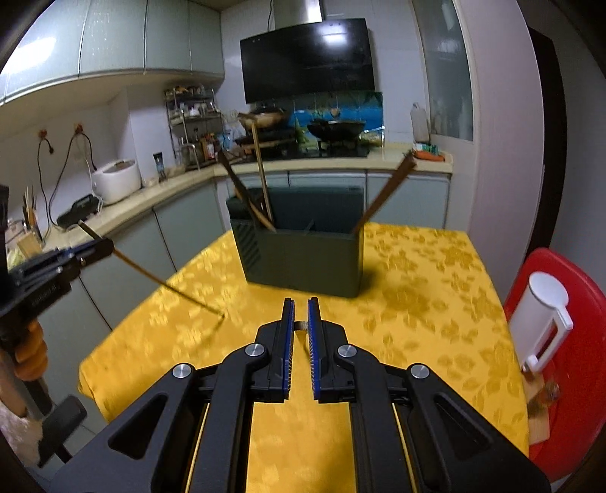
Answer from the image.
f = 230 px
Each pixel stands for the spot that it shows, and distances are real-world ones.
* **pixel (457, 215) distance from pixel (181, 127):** 1652 mm
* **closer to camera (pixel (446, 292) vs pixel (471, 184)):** pixel (446, 292)
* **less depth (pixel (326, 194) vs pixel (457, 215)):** pixel (326, 194)
